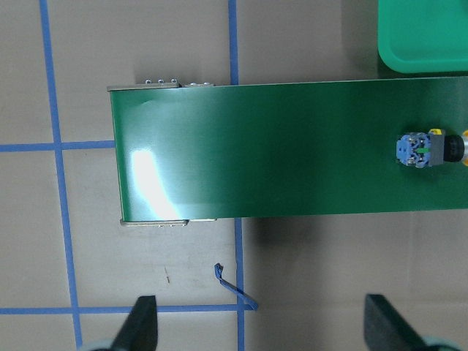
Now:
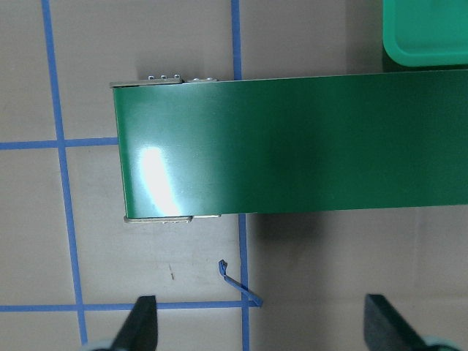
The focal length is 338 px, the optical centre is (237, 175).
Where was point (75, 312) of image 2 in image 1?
[70, 315]
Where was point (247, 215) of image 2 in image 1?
[243, 219]
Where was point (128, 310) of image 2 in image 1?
[123, 313]
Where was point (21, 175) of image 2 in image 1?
[17, 178]
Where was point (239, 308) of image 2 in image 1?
[234, 312]
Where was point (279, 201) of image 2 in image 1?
[275, 205]
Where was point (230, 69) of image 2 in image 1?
[227, 74]
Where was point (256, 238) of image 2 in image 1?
[252, 242]
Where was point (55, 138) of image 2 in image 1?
[52, 141]
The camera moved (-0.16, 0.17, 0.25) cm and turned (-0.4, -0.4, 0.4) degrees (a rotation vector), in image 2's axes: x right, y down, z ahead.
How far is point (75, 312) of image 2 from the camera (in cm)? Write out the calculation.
Match in image 1: (70, 315)
Lens distortion: small
With the camera's turn undone = (70, 315) rotated by (0.4, 0.4, -0.4) degrees = (74, 313)
Disparity in x = 74 - 75 = -1 px, too small to triangulate
Depth by eye ≈ 49.3 cm
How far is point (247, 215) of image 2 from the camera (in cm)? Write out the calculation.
Match in image 1: (243, 219)
Lens distortion: small
With the camera's turn undone = (243, 219) rotated by (0.4, 0.4, -0.4) degrees = (246, 217)
Disparity in y = 217 - 215 = 2 px, too small to triangulate
Depth by eye ≈ 46.5 cm
